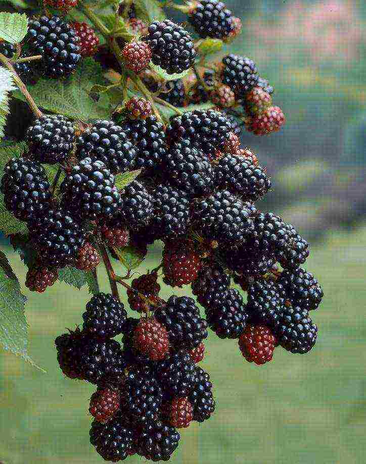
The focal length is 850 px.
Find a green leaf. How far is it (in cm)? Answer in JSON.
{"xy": [72, 93], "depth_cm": 40.6}
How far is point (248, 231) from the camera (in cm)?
35.2
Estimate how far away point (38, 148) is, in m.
0.332
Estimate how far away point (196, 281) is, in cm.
37.2
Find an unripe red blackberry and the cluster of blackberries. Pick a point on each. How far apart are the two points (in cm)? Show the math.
Unripe red blackberry: at (180, 263), depth ~ 36.2 cm
Cluster of blackberries: at (140, 375), depth ~ 36.6 cm
Difference across the image ~ 5.1 cm
Depth difference = 36.6 - 36.2 = 0.4 cm
Total distance = sqrt(difference across the image**2 + depth difference**2) = sqrt(5.1**2 + 0.4**2) = 5.1 cm
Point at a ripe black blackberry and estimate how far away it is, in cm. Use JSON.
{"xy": [200, 130], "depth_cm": 37.1}
